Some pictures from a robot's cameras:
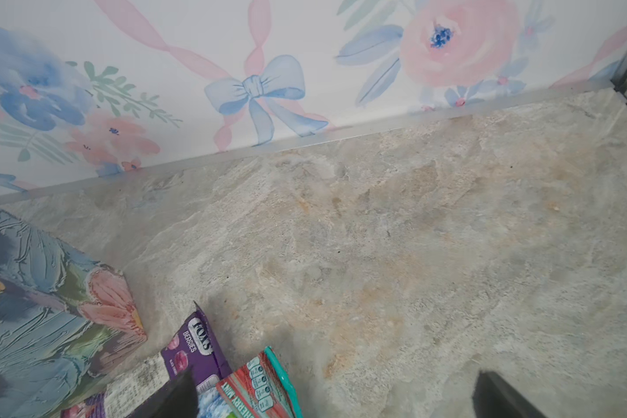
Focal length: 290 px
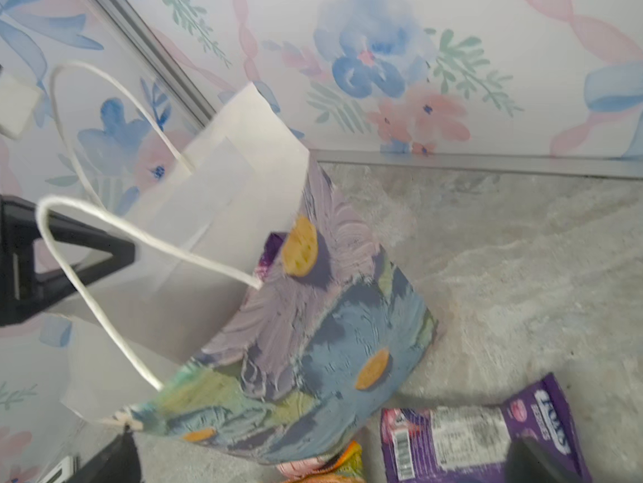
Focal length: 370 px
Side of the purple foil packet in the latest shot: right.
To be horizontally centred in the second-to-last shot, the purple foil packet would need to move right.
